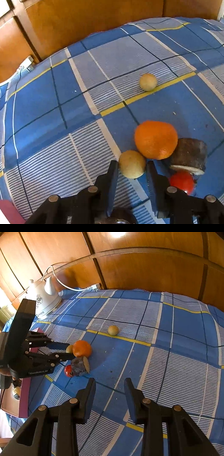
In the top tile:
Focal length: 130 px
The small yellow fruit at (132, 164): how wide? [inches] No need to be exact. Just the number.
1
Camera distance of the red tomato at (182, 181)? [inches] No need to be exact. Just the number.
4
